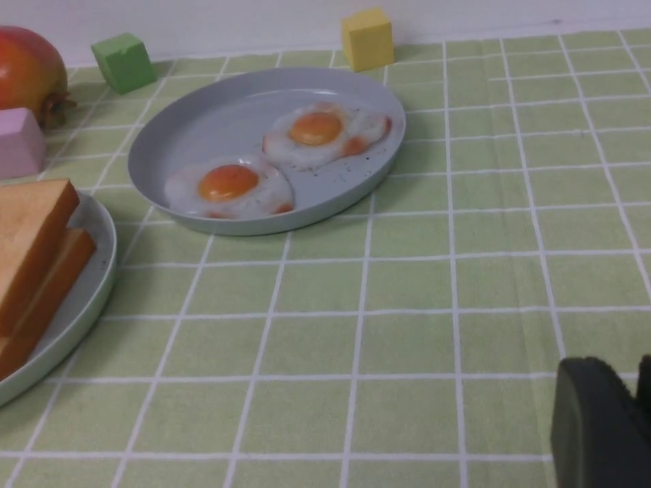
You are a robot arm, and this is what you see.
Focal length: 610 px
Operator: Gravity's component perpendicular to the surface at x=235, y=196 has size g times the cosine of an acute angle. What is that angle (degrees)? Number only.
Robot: 8
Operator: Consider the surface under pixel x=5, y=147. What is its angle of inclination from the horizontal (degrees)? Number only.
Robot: 88
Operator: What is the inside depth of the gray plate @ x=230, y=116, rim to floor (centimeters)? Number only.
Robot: 1.7
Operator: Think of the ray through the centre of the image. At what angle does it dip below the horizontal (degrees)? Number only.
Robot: 41
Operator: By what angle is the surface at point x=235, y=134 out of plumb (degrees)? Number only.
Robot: 89
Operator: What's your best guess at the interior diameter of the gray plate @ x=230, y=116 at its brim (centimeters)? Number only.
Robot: 17.7
